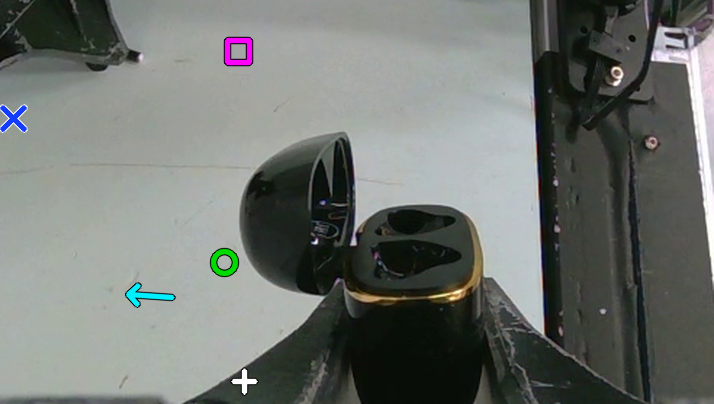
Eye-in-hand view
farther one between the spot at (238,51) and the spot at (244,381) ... spot at (238,51)
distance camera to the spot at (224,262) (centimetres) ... 37
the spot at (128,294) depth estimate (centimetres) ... 35
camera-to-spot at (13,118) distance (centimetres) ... 37
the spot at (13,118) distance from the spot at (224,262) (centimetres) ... 14
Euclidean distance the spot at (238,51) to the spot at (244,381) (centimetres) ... 34
